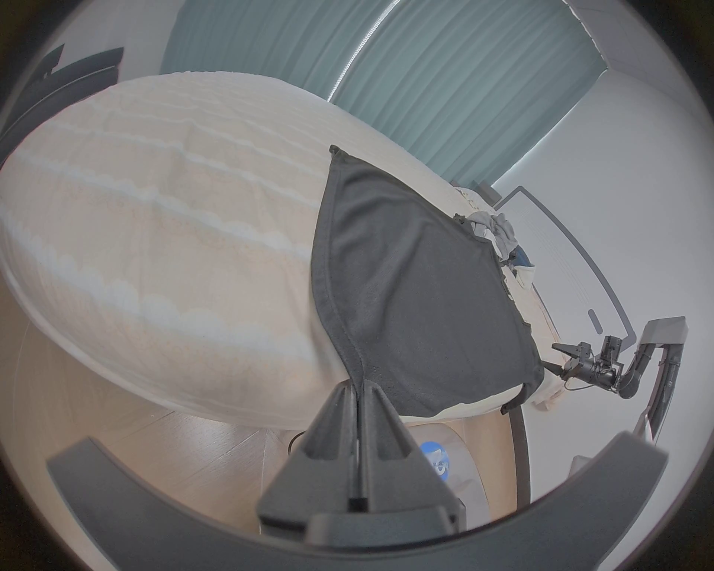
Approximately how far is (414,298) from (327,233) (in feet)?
0.360

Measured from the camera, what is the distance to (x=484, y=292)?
0.335 meters

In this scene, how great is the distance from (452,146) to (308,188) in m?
1.849

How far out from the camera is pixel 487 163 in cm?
145.6

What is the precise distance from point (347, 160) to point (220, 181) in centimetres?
23.8

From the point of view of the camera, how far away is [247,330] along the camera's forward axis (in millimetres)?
100

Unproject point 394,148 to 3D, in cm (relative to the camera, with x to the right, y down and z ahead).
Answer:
(17.5, -64.0, 77.3)

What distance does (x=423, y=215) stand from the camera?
35.5cm

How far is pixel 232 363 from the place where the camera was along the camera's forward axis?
0.092 m

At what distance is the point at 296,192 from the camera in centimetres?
19.0

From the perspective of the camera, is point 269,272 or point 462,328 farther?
point 462,328

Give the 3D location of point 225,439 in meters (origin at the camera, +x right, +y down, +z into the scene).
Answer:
(-0.290, 0.341, 0.306)

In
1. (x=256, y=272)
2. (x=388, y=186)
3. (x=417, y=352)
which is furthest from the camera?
(x=388, y=186)

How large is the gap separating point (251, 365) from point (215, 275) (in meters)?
0.058

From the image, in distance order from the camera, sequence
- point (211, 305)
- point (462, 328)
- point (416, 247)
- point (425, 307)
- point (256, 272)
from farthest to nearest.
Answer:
point (416, 247) → point (462, 328) → point (425, 307) → point (256, 272) → point (211, 305)

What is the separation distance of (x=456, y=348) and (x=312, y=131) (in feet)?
1.535

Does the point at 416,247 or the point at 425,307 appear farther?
the point at 416,247

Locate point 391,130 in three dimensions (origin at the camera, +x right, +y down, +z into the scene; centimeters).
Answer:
(28.2, -126.7, 129.8)

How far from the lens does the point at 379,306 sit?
0.515 ft

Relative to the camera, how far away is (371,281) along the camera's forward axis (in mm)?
169

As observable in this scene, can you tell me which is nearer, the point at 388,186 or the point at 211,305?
the point at 211,305

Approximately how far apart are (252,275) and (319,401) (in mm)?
95

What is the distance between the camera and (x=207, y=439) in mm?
283
